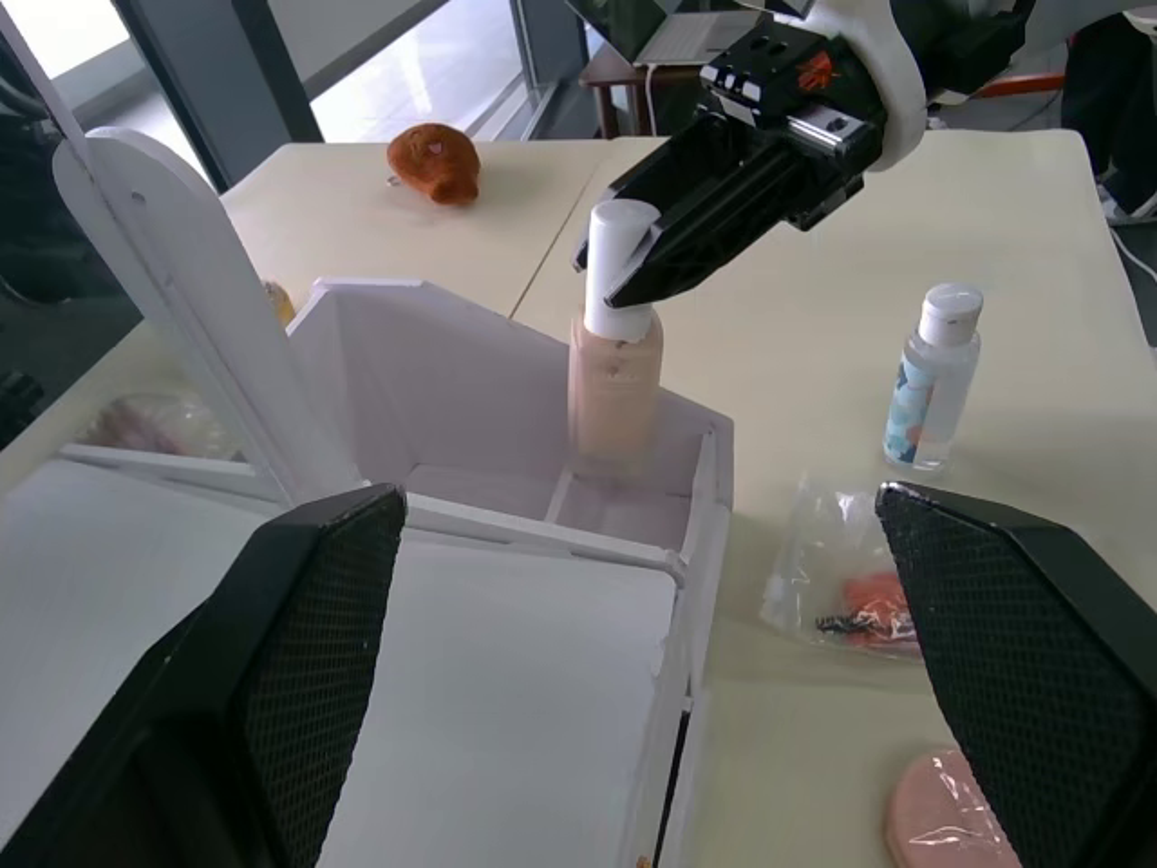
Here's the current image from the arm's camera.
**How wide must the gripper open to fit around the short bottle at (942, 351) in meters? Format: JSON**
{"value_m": 0.031}

